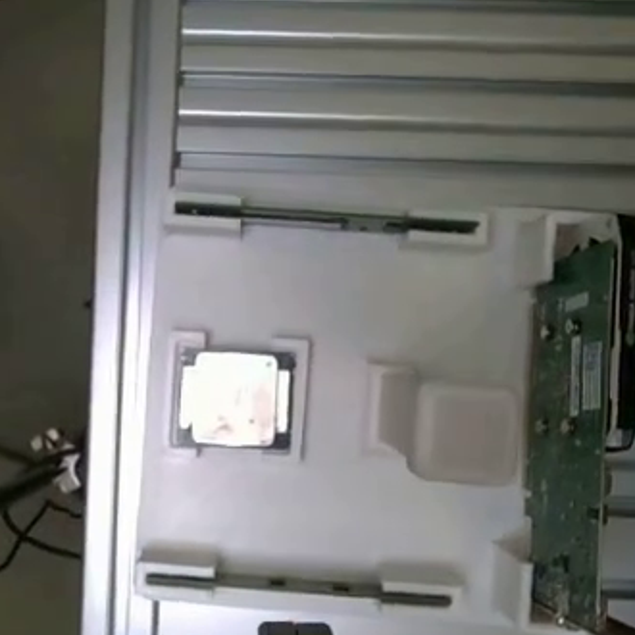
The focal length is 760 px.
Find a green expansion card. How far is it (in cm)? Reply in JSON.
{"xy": [572, 333], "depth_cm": 30.4}
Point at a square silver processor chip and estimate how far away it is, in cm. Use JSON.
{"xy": [233, 395], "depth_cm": 34.5}
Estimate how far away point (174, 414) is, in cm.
35.1
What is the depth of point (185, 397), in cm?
34.8
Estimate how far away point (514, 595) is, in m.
0.328
